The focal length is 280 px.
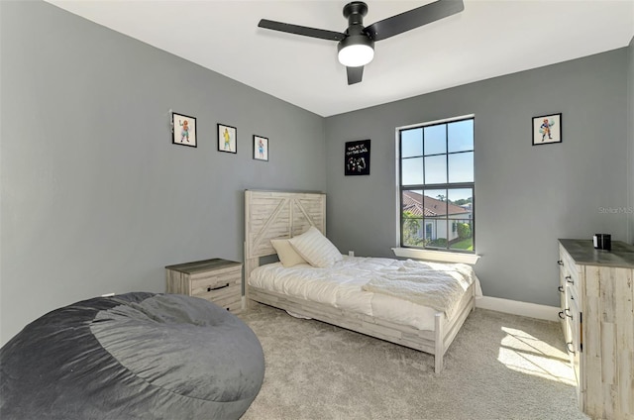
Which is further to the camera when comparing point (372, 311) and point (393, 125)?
point (393, 125)

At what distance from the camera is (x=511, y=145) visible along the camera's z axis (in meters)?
3.17

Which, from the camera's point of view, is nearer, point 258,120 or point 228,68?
point 228,68

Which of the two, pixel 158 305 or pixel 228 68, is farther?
pixel 228 68

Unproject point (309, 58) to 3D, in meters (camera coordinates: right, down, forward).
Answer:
(-0.07, -1.52, 2.81)

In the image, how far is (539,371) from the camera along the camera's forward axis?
2.07 meters

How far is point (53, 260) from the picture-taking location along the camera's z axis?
2.05 meters

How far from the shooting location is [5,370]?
1019mm

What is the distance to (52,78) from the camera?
6.69 ft

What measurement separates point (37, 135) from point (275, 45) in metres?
1.97

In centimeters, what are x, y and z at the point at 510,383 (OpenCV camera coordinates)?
(135, 121, 194)

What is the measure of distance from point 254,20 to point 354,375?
2.84 m

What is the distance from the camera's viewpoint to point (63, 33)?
2098 mm

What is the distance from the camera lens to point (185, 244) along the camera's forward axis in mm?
2852

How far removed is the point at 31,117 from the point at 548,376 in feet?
13.5

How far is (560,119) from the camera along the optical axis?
114 inches

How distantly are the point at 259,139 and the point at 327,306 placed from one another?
2.23m

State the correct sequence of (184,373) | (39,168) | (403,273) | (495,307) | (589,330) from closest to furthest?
(184,373)
(589,330)
(39,168)
(403,273)
(495,307)

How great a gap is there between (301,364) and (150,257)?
5.45 feet

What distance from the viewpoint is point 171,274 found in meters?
2.62

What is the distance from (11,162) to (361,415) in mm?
2779

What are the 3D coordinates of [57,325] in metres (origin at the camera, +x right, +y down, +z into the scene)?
(-1.17, 0.52, 1.26)

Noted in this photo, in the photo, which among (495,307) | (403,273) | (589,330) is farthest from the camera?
(495,307)
